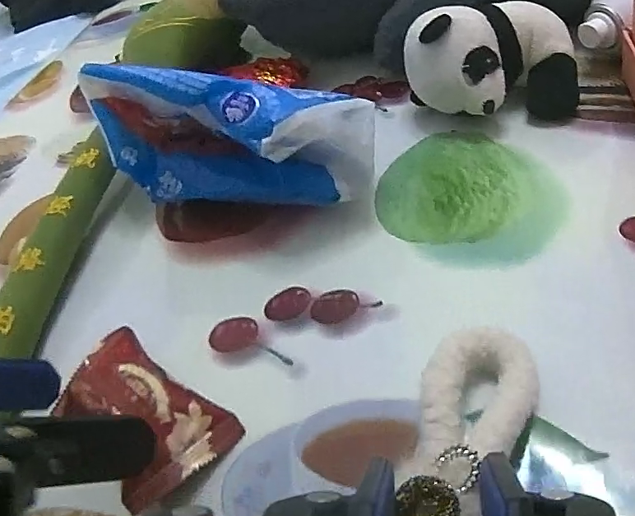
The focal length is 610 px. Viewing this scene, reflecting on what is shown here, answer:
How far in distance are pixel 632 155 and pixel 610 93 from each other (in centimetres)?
6.7

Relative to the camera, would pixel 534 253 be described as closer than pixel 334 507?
No

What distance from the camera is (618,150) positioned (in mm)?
282

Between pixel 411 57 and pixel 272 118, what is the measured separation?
0.349 feet

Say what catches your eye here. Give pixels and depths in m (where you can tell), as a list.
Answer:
- small panda (481,55): 0.290 m
- blue packet (226,146)

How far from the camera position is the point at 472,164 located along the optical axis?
295 millimetres

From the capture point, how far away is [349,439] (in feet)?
0.657

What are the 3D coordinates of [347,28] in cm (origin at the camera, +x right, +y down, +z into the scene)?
(1.4, -14.2, 36.0)

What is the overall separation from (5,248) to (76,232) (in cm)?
8.1

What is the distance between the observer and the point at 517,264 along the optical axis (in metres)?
0.239

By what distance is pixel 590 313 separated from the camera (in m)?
0.213

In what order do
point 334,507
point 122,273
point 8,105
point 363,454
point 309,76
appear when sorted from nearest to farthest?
point 334,507 < point 363,454 < point 122,273 < point 309,76 < point 8,105

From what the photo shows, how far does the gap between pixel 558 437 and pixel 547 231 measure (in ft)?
0.329

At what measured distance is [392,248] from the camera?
0.860 ft

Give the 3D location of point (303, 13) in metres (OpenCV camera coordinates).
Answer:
(-0.013, -0.147, 0.350)

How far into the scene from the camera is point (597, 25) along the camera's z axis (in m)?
0.321

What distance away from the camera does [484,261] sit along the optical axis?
244 mm

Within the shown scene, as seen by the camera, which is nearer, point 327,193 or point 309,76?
point 327,193
